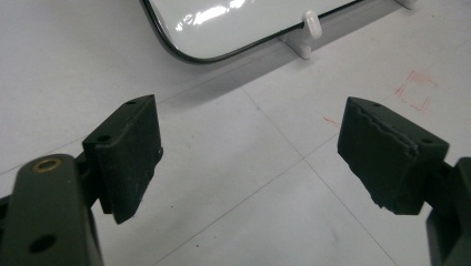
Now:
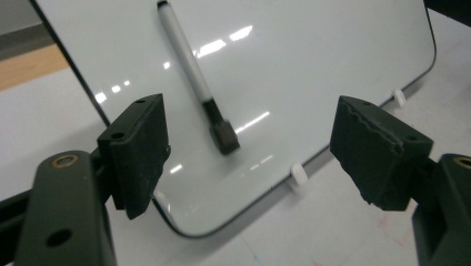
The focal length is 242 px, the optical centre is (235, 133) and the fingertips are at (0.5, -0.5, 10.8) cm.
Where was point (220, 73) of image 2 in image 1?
out of view
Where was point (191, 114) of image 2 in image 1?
out of view
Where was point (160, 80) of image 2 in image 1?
out of view
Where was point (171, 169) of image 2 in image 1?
out of view
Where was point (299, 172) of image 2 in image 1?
[313, 21]
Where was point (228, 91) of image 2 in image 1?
out of view
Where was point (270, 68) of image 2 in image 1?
out of view
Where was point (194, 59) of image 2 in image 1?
out of view
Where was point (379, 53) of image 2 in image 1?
out of view
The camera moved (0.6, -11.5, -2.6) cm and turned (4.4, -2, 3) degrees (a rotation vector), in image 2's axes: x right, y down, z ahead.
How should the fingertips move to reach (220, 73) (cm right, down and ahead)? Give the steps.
In image 1: out of view, so can't triangulate
Depth: about 19.2 cm
Right of the camera = (x - centre x) * depth / focal length = (220 - 235) * 19.2 / 242 = -1.2 cm
Down from the camera = (y - centre y) * depth / focal length = (73 - 133) * 19.2 / 242 = -4.8 cm
From the fingertips = (right, down, depth) - fingertips = (-1.2, -4.8, 19.2) - (0.5, -0.5, 10.8) = (-1.7, -4.3, 8.4) cm
Would the fingertips close on that exact spot? no
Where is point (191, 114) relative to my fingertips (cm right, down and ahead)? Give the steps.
In image 1: out of view, so can't triangulate
Depth: about 18.3 cm
Right of the camera = (x - centre x) * depth / focal length = (191 - 235) * 18.3 / 242 = -3.3 cm
Down from the camera = (y - centre y) * depth / focal length = (114 - 133) * 18.3 / 242 = -1.4 cm
From the fingertips = (right, down, depth) - fingertips = (-3.3, -1.4, 18.3) - (0.5, -0.5, 10.8) = (-3.8, -0.9, 7.5) cm
Would the fingertips close on that exact spot? no
